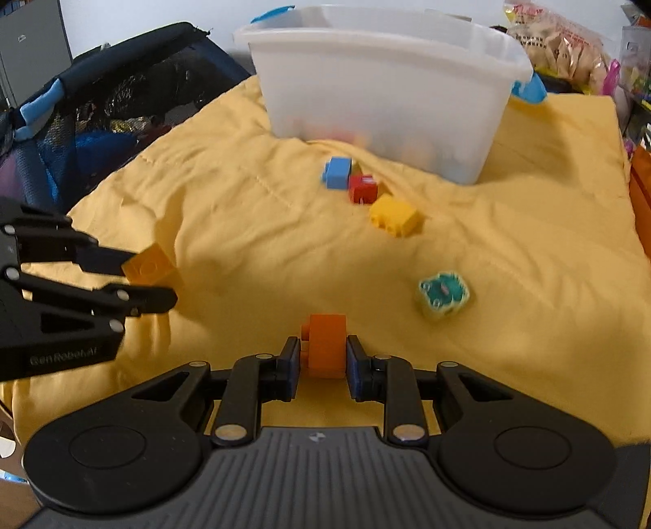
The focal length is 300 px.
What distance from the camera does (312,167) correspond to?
273mm

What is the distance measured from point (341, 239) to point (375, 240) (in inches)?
0.96

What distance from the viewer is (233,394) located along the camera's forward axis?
72 millimetres

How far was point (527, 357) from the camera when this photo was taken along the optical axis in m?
0.152

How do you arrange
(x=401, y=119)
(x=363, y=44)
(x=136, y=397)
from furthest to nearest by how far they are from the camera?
(x=401, y=119), (x=363, y=44), (x=136, y=397)

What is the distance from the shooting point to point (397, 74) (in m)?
0.199

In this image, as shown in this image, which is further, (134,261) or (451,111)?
(451,111)

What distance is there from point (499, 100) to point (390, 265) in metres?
0.160

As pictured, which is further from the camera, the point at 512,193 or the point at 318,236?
the point at 512,193

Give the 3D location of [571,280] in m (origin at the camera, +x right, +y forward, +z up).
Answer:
(0.195, 0.180, -0.004)

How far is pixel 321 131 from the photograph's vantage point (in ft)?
0.946

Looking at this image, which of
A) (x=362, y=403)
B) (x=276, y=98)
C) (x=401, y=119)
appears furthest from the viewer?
(x=276, y=98)

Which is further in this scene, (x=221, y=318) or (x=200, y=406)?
(x=221, y=318)

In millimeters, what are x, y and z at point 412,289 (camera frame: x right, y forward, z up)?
(56, 189, -9)

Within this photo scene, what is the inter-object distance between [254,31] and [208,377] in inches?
10.85

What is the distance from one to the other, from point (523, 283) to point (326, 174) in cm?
18.2

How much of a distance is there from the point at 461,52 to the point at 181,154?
299 millimetres

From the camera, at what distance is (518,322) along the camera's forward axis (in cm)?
16.7

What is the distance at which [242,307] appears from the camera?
0.610 ft

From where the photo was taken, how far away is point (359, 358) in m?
0.103

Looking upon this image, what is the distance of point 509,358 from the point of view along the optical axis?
0.503 ft

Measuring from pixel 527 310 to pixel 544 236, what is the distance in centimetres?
8.4

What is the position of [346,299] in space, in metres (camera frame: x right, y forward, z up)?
(0.014, 0.188, -0.015)
